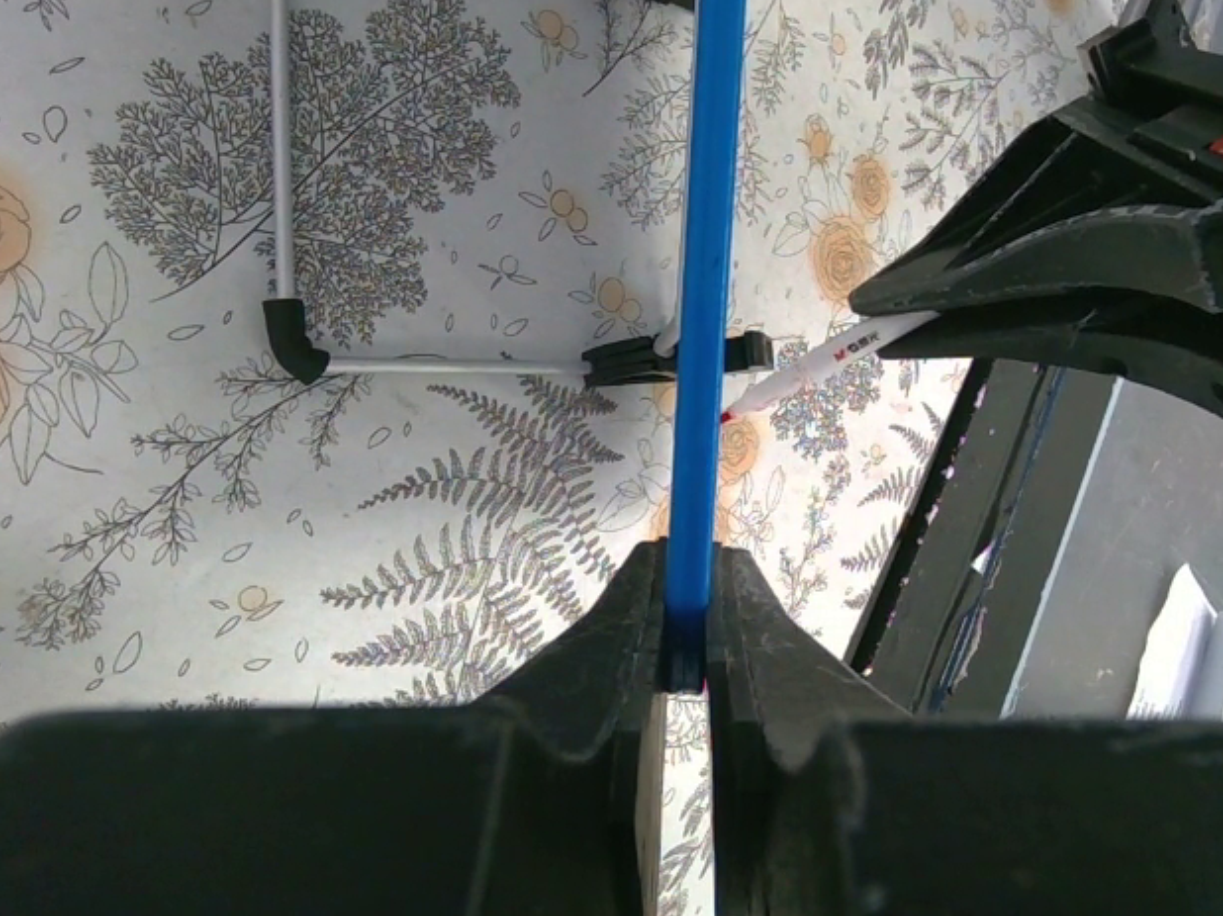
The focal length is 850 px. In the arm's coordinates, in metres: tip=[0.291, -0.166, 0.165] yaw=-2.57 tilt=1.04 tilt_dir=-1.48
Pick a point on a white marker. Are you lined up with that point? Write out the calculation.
White marker: pixel (877, 331)
Spot straight below the gripper: (403, 518)
Offset right in the image ≈ 0.123 m
Offset up in the image ≈ 0.061 m
Image right, in the arm's axes = (cos(yaw), sin(yaw)) = (cos(-2.57), sin(-2.57)) = (-0.841, -0.541)
Image up, in the arm's axes = (-sin(yaw), cos(yaw)) = (0.541, -0.841)
Move = offset right * image right + offset up * image up = 0.123 * (-0.841, -0.541) + 0.061 * (0.541, -0.841) = (-0.070, -0.118) m
Target = tip + move = (0.291, -0.166) + (-0.070, -0.118) = (0.221, -0.284) m
Length of the move = sqrt((-0.070)^2 + (-0.118)^2) = 0.137 m
Lined up (within 0.02 m)? 0.137 >= 0.02, so no
